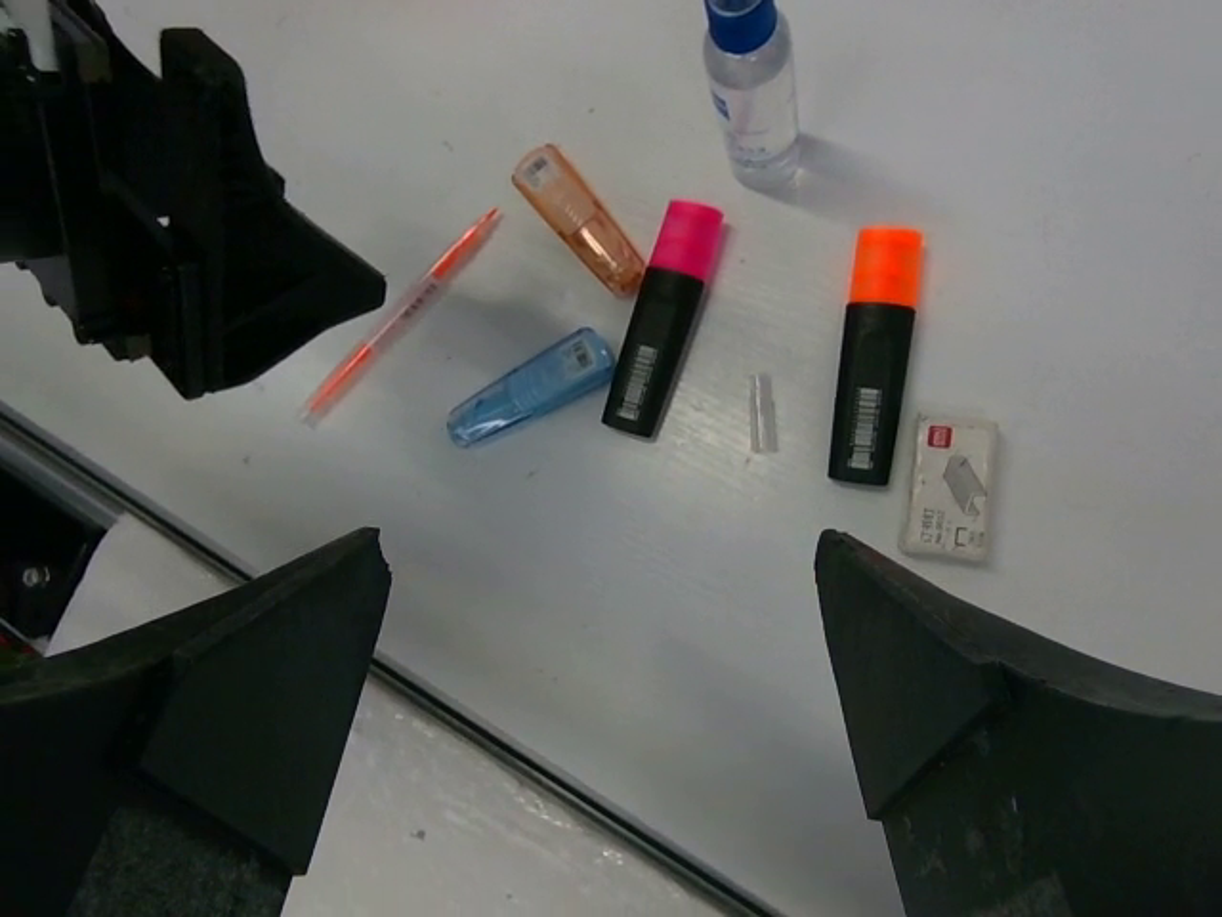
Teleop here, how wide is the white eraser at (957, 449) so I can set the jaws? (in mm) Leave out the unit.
29
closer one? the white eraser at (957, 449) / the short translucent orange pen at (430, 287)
white eraser
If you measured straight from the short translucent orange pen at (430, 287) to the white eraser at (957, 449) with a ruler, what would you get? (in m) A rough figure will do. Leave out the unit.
0.25
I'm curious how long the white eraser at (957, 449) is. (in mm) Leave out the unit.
53
